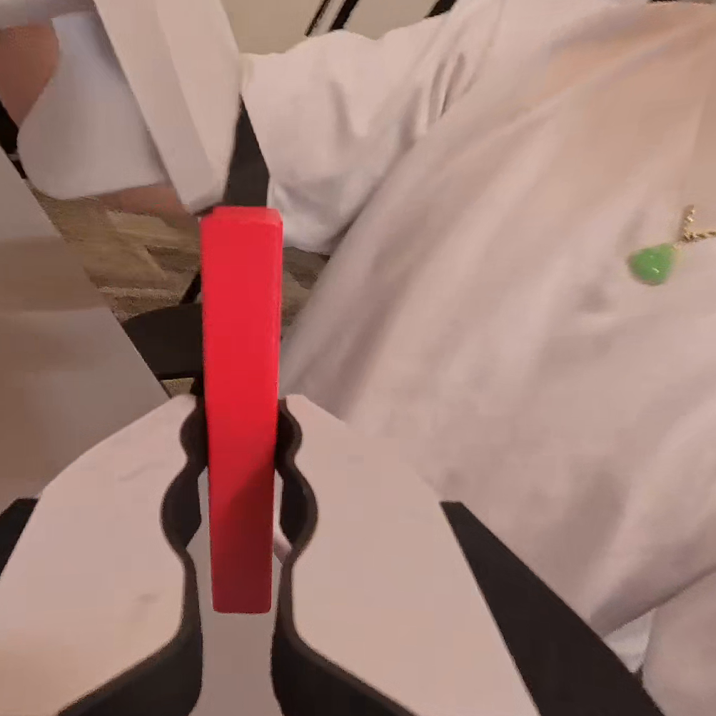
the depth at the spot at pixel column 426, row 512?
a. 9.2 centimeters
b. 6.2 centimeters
a
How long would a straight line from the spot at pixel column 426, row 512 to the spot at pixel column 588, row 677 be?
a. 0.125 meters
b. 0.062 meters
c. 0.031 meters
c
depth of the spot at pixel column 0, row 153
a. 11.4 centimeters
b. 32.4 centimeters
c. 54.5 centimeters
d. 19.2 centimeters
c
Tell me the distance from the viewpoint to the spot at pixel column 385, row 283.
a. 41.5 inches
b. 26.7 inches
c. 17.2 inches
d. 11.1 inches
c
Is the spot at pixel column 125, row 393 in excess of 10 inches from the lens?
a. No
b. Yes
b
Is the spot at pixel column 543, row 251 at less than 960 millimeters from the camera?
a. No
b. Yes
b
